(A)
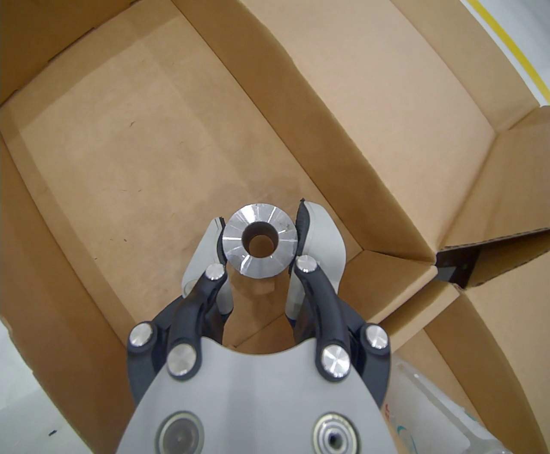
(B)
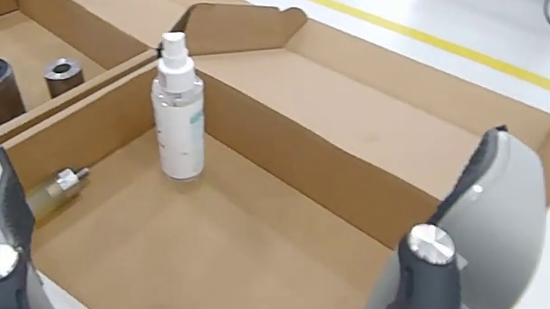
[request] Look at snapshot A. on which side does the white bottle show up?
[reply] right
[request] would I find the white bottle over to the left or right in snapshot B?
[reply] left
